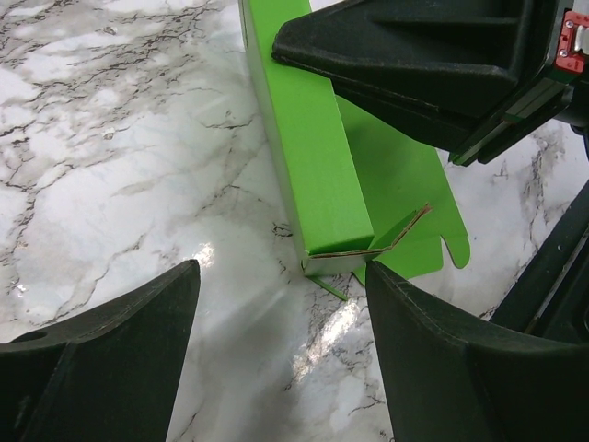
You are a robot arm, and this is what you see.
> Pick the nearer of the surface at (159, 88) and the surface at (365, 85).
the surface at (365, 85)
> What's the length of the vector from the surface at (159, 88) to the surface at (310, 152) in mm?
127 mm
> How much distance lies between the surface at (402, 251) and the surface at (560, 261), point to point in mm?
148 mm
> Give the depth of the surface at (335, 167) relative to the camera. (Unit: mm)
121 mm
> which one closer to camera, the surface at (533, 119) or the surface at (402, 251)?
the surface at (533, 119)
> The surface at (560, 261) closer than 200 mm to the lens? Reply YES or NO.
NO
